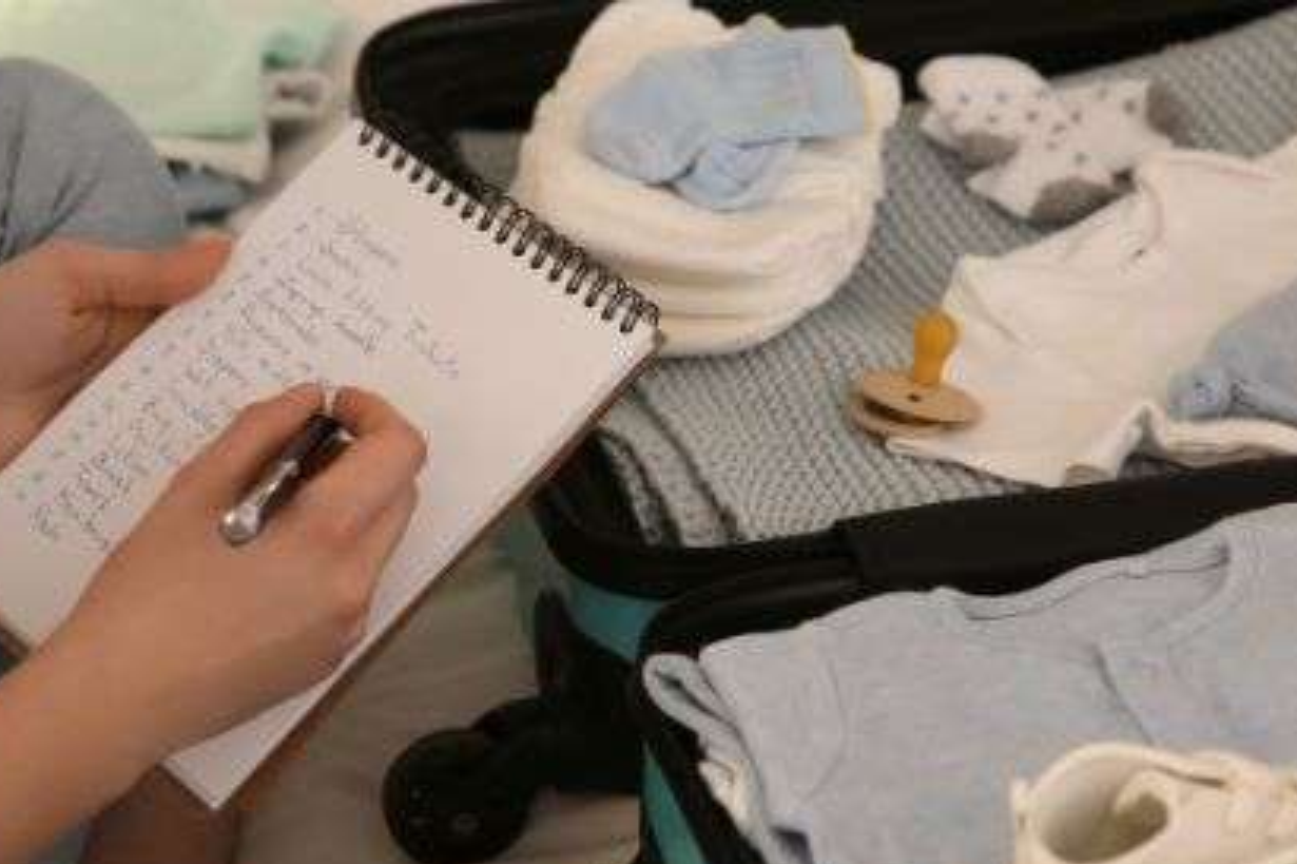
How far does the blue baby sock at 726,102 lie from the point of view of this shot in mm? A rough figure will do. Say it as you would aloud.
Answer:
one thousand one hundred thirty-one millimetres
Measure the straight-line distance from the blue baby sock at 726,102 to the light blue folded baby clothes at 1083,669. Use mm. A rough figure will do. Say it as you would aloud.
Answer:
two hundred sixty-nine millimetres
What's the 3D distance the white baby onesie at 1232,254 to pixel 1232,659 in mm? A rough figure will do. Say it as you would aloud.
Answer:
two hundred sixty-three millimetres
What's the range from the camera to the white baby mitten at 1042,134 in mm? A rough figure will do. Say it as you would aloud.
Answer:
one thousand two hundred twelve millimetres
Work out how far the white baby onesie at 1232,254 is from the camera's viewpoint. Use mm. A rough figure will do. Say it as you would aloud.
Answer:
one thousand one hundred sixty-eight millimetres
